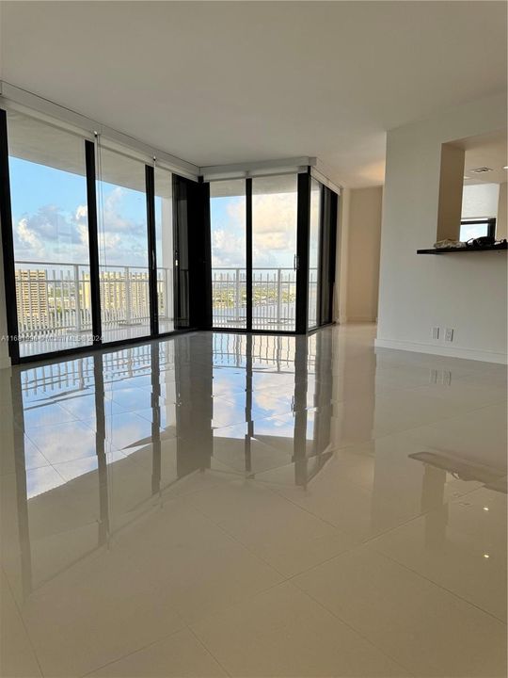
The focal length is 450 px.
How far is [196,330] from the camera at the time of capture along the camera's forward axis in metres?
7.30

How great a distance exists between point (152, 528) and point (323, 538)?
569 mm

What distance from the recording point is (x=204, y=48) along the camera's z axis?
3301mm

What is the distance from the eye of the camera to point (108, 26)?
3.03 m

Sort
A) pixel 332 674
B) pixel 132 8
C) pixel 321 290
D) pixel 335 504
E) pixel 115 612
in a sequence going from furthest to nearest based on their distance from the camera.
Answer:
pixel 321 290 → pixel 132 8 → pixel 335 504 → pixel 115 612 → pixel 332 674

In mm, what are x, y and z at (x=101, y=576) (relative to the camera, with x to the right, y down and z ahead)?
(-432, 672, 1271)

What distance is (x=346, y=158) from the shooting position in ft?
21.0

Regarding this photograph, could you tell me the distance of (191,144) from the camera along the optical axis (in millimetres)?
5750

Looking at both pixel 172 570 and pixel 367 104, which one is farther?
pixel 367 104

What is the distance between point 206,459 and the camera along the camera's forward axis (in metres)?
2.12

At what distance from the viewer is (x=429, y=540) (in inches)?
57.2

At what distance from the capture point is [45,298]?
5371 mm

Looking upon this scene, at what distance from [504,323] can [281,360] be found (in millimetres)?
2233

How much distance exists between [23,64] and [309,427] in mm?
3587

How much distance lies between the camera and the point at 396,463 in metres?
2.05

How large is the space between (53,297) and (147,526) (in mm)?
4577

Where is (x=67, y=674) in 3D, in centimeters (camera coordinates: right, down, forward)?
(-40, 72, 96)

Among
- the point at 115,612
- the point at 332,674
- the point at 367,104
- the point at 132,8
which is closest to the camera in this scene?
the point at 332,674

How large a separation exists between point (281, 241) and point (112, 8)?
4.29m

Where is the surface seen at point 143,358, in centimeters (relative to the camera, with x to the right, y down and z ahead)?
(-120, 21, 486)

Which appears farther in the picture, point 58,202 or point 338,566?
point 58,202

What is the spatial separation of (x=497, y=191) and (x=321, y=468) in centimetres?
765

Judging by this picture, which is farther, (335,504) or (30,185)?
(30,185)
